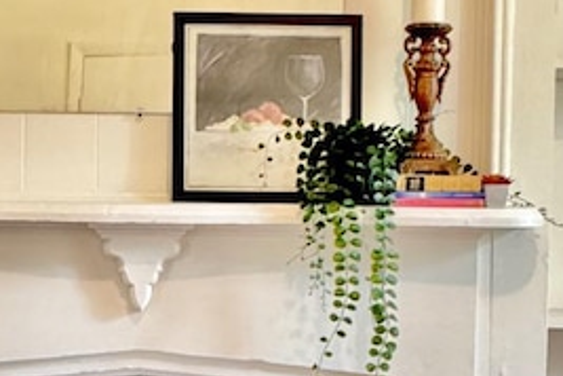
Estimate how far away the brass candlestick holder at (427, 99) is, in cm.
196.7
